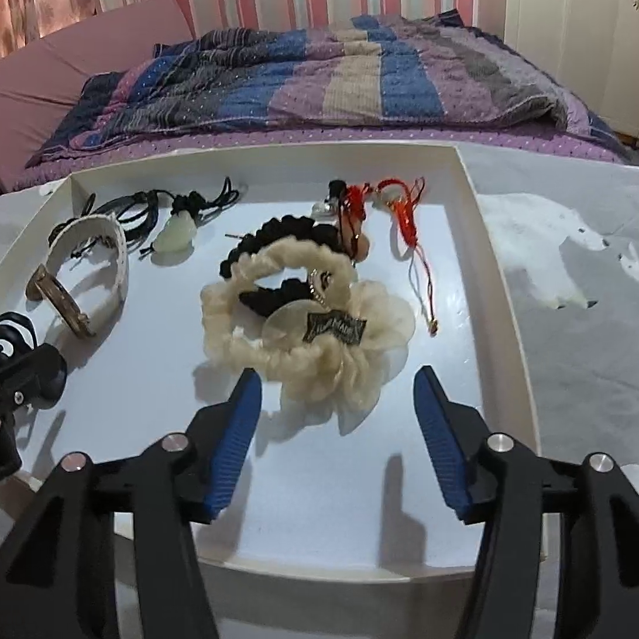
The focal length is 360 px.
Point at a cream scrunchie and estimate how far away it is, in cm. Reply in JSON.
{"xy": [312, 371], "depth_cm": 13.8}
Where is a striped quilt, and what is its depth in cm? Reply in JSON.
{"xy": [374, 70], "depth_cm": 108.7}
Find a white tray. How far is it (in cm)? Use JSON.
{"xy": [335, 498], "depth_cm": 12.2}
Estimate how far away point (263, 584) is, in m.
0.098
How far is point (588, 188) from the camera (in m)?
0.243
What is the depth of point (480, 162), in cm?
26.8
